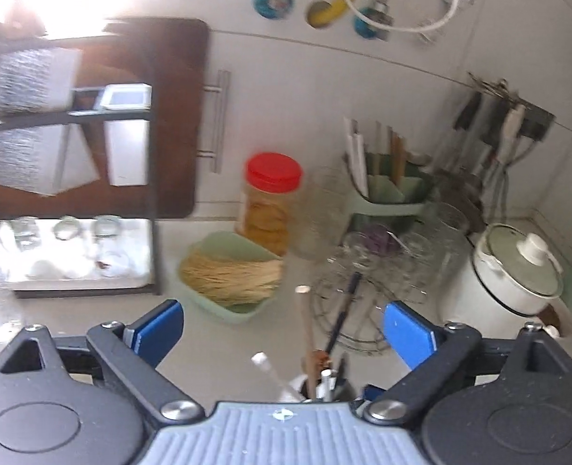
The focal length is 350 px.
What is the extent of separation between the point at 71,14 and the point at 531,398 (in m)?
0.56

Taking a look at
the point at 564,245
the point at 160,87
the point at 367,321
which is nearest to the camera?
the point at 160,87

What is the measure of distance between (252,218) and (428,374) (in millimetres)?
517

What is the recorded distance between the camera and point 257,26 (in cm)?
44.4

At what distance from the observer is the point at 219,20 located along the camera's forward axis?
0.42 meters

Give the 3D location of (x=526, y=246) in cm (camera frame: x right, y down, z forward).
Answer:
(38.5, 2.5, 47.3)

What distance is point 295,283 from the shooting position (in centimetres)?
59.9

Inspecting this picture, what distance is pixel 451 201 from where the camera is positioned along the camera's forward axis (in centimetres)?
64.3

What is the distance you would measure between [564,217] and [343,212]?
0.86 metres

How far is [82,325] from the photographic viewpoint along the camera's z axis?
1.441 ft

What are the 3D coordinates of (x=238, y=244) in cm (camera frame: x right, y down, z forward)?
(-7.5, 1.9, 55.6)

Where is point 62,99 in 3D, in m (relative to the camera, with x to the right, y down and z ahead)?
(-0.230, -0.135, 0.291)

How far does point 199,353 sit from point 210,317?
0.214ft

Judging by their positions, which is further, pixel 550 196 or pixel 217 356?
pixel 550 196

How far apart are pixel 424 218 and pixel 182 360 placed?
1.535ft

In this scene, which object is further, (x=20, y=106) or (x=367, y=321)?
(x=367, y=321)

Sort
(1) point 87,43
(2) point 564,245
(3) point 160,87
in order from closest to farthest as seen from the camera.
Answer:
1. (1) point 87,43
2. (3) point 160,87
3. (2) point 564,245

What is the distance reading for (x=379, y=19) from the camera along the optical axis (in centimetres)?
44.8

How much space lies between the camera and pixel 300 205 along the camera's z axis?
1.998 ft

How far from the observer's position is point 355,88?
0.55m

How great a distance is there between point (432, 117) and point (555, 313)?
1.666 feet

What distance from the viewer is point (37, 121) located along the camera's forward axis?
11.27 inches

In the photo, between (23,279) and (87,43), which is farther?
(23,279)
